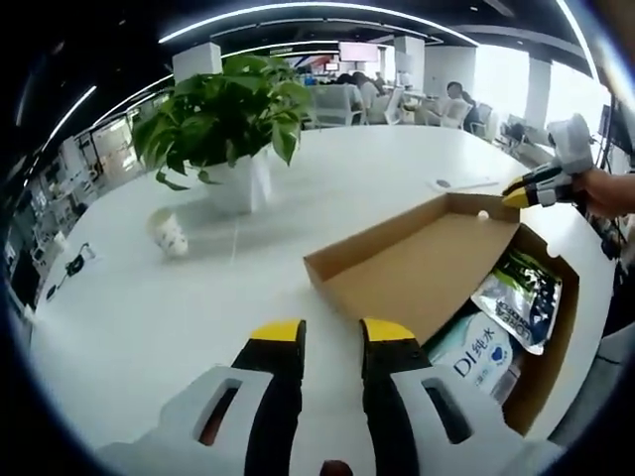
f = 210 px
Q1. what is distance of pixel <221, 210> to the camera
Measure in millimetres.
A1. around 411mm

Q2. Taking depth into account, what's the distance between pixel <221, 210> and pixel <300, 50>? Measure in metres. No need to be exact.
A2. around 6.75m

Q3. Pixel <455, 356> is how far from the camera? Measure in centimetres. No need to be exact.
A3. around 14cm

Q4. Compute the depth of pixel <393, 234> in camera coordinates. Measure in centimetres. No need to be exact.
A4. around 30cm

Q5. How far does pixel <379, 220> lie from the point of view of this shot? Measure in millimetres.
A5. around 377mm

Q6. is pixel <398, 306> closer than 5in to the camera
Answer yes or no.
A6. no

